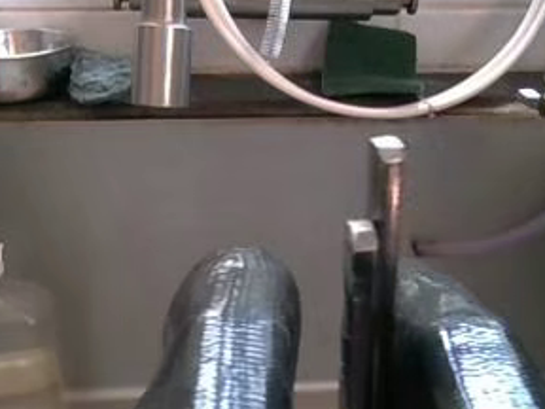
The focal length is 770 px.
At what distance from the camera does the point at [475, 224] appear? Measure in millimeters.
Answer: 520 mm
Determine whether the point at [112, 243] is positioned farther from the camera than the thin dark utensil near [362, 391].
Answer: yes
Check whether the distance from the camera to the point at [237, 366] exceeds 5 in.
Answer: no
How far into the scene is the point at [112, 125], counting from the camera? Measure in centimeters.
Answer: 47.2 cm
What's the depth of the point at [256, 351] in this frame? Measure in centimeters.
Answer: 7.1 cm
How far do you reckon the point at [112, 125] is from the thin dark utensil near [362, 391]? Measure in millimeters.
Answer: 410 mm
